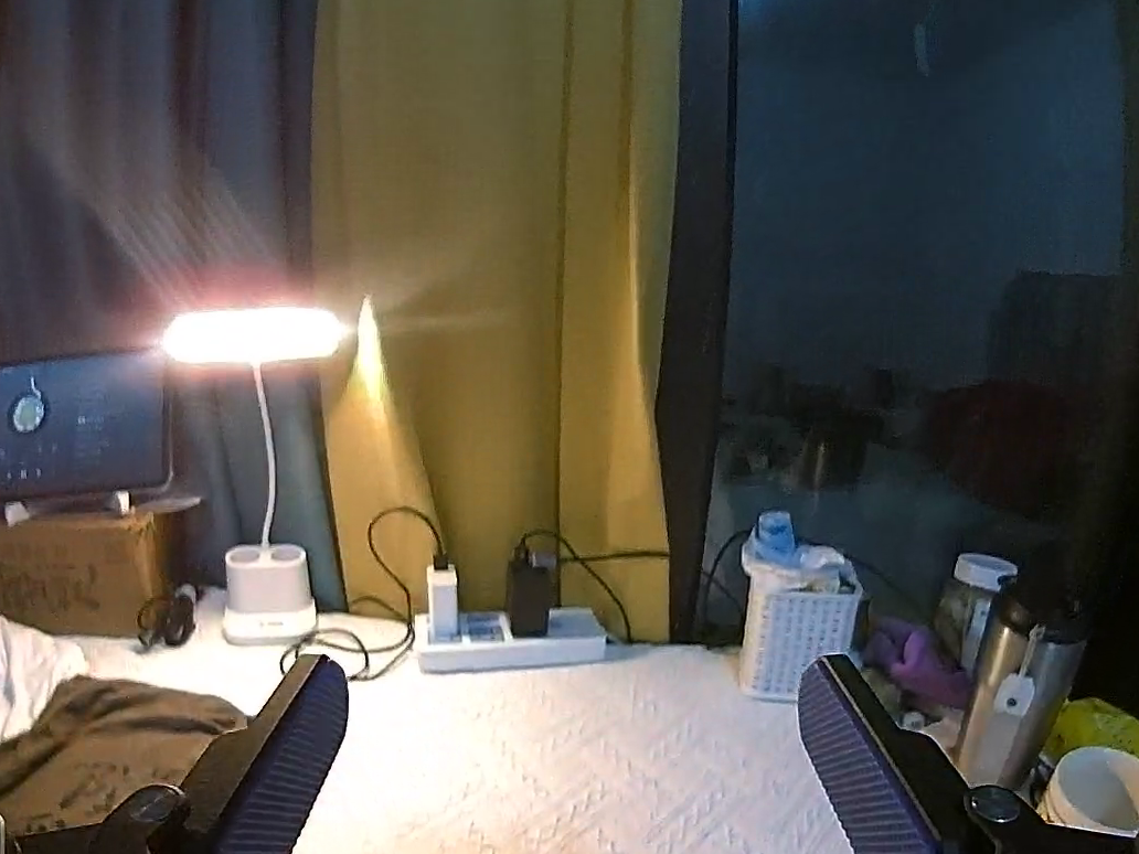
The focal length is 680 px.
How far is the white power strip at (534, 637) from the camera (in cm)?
66.6
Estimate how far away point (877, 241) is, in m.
0.648
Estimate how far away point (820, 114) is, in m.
0.596
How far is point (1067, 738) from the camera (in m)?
0.432
